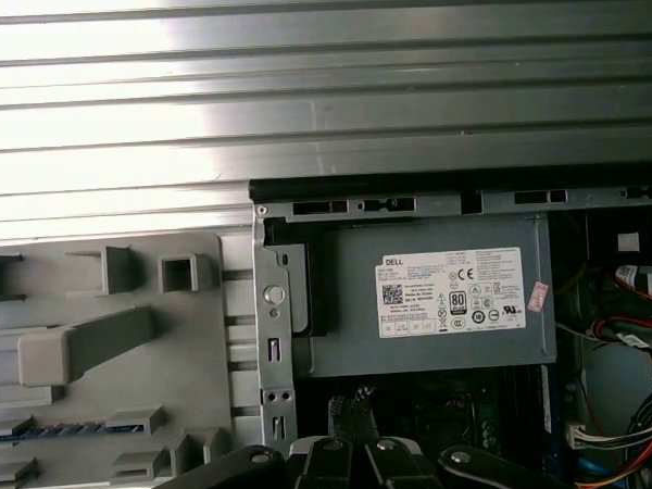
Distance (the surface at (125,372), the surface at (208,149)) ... 206 mm.
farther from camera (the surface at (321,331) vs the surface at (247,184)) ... The surface at (247,184).
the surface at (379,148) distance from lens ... 385 mm.
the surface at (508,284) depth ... 225 mm.
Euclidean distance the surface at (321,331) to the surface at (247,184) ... 203 mm.
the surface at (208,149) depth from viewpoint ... 382 mm.
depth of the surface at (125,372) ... 366 mm.
